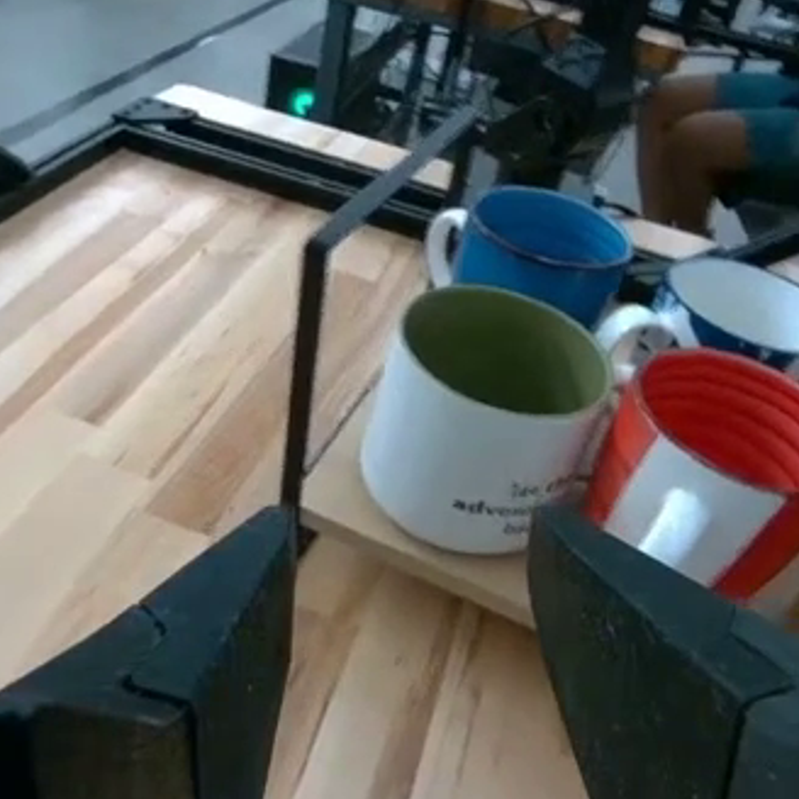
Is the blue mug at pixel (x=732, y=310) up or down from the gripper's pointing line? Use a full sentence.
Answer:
For pointing at the blue mug at pixel (x=732, y=310), the required vertical shift in the tool frame is down.
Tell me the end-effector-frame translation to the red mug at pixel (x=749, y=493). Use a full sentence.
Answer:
The hand-frame displacement from the fingertips to the red mug at pixel (x=749, y=493) is 12.6 cm right, 6.4 cm down and 14.7 cm forward.
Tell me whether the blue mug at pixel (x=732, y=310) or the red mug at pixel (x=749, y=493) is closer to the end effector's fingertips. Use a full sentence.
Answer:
From the fingertips, the nearer of the blue mug at pixel (x=732, y=310) and the red mug at pixel (x=749, y=493) is the red mug.
